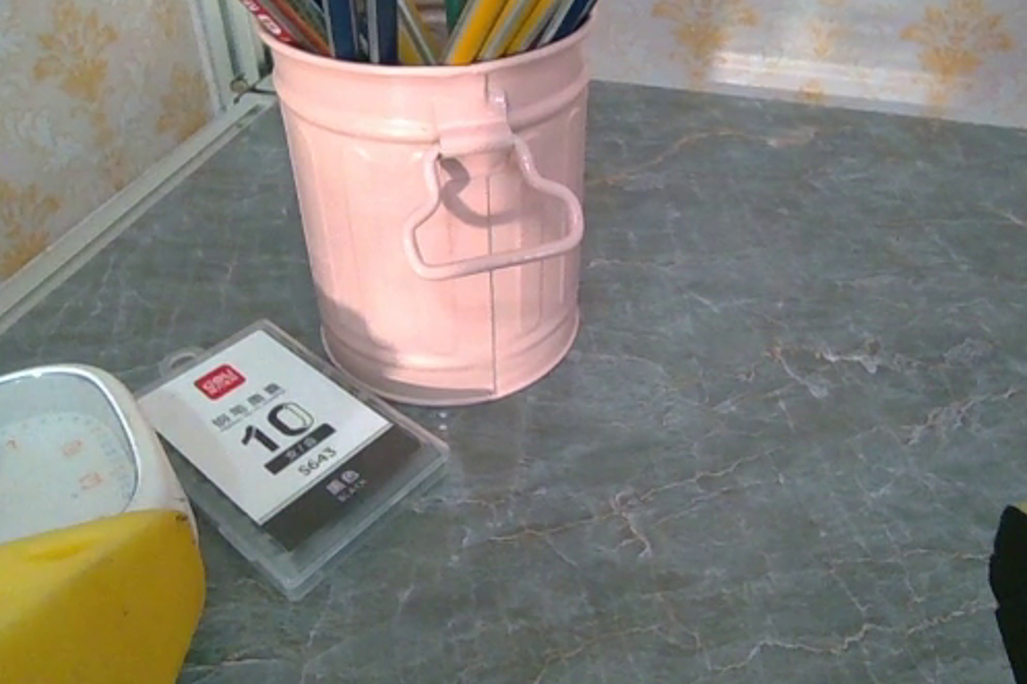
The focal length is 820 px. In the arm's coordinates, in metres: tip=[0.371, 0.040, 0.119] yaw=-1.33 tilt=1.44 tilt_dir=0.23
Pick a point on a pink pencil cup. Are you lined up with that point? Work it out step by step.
Pink pencil cup: pixel (447, 234)
Going straight down, the gripper lands: below the image
Gap right in the image ≈ -0.036 m
Gap up in the image ≈ 0.127 m
Image right, in the arm's axes = (cos(yaw), sin(yaw)) = (cos(-1.33), sin(-1.33)) = (0.238, -0.971)
Image up, in the arm's axes = (-sin(yaw), cos(yaw)) = (0.971, 0.238)
Move = gap right × image right + gap up × image up = -0.036 × (0.238, -0.971) + 0.127 × (0.971, 0.238) = (0.115, 0.065) m
Target = tip + move = (0.371, 0.040) + (0.115, 0.065) = (0.486, 0.105) m
Length of the move = √(0.115² + 0.065²) = 0.132 m
Lined up (within 0.02 m)? 0.132 ≥ 0.02, so no
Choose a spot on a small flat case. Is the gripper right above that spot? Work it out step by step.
Small flat case: pixel (294, 451)
Going straight down, the gripper lands: below the image
Gap right in the image ≈ -0.077 m
Gap up in the image ≈ 0.099 m
Image right, in the arm's axes = (cos(yaw), sin(yaw)) = (cos(-1.33), sin(-1.33)) = (0.238, -0.971)
Image up, in the arm's axes = (-sin(yaw), cos(yaw)) = (0.971, 0.238)
Move = gap right × image right + gap up × image up = -0.077 × (0.238, -0.971) + 0.099 × (0.971, 0.238) = (0.078, 0.098) m
Target = tip + move = (0.371, 0.040) + (0.078, 0.098) = (0.449, 0.138) m
Length of the move = √(0.078² + 0.098²) = 0.125 m
Lined up (within 0.02 m)? 0.125 ≥ 0.02, so no
